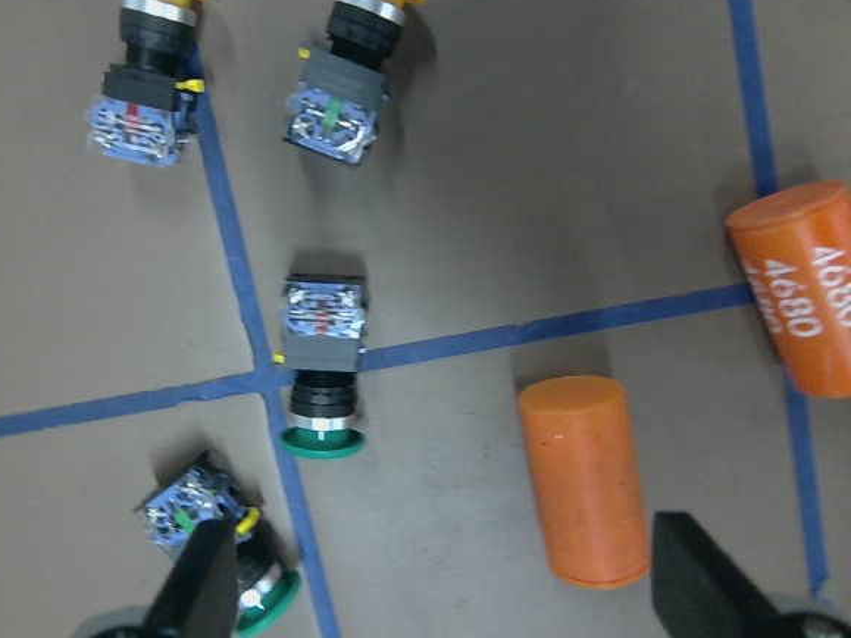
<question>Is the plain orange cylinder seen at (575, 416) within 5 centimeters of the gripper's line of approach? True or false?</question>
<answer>false</answer>
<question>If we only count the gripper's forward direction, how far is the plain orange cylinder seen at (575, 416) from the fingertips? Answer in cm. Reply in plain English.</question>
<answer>Measured along the approach axis, the fingertips are short of the plain orange cylinder seen at (575, 416) by 11.9 centimeters.</answer>
